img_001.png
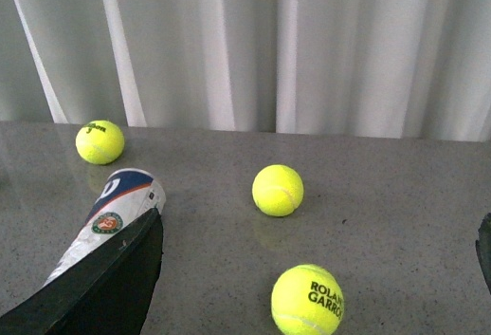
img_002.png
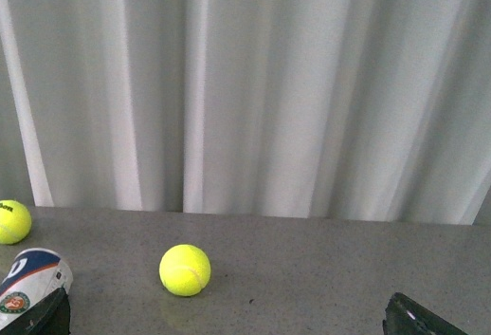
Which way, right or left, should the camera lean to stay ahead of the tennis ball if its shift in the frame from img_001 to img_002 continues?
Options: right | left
left
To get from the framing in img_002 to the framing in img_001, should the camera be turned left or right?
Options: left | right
left
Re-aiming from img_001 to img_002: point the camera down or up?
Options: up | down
up
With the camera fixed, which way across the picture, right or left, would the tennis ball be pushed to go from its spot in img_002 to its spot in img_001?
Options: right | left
right
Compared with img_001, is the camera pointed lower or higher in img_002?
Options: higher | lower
higher
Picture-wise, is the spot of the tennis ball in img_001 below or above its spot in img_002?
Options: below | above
above
